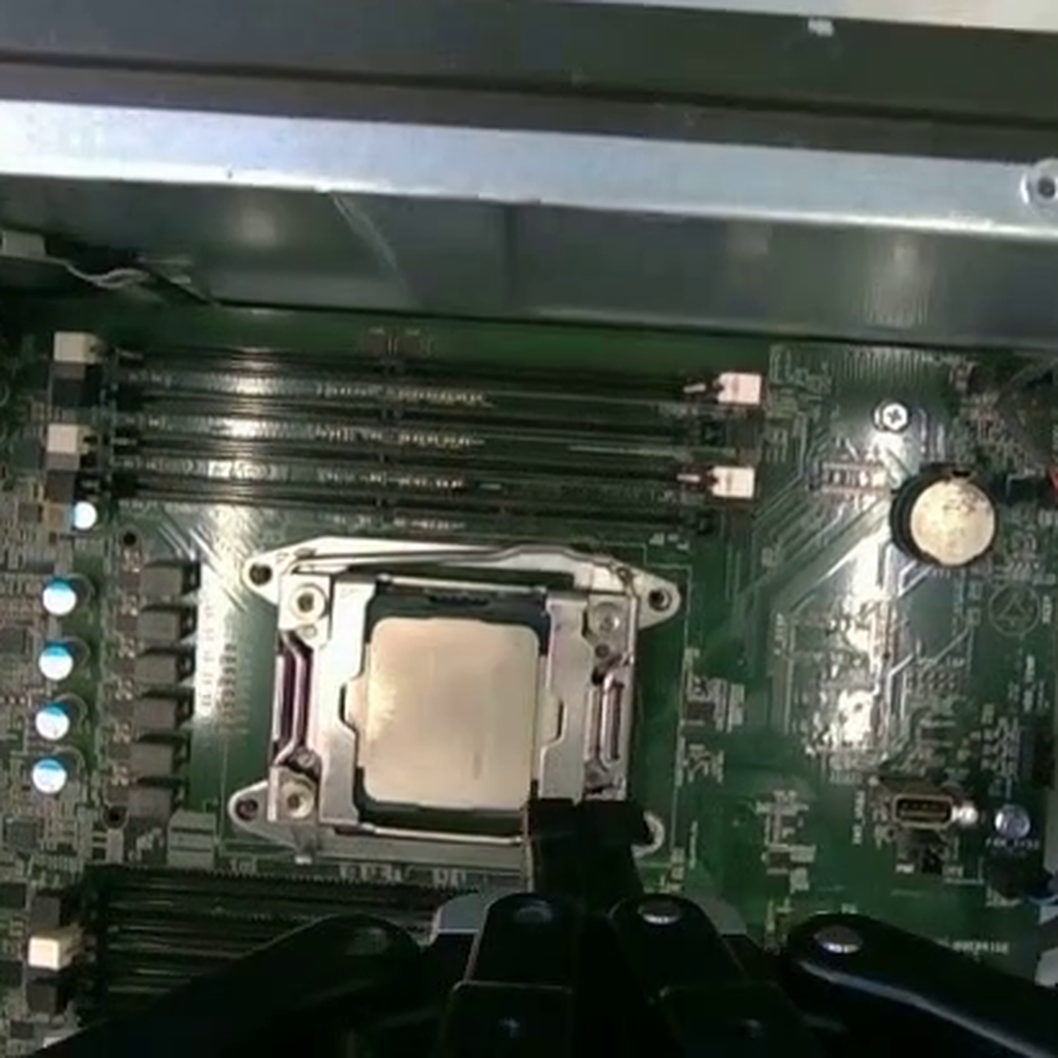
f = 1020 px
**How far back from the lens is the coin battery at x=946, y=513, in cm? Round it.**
Approximately 24 centimetres.

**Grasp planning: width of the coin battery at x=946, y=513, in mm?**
Approximately 24 millimetres.

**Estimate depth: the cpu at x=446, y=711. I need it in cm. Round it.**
Approximately 24 centimetres.

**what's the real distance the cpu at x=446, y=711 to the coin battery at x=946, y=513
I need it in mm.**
Approximately 126 millimetres.

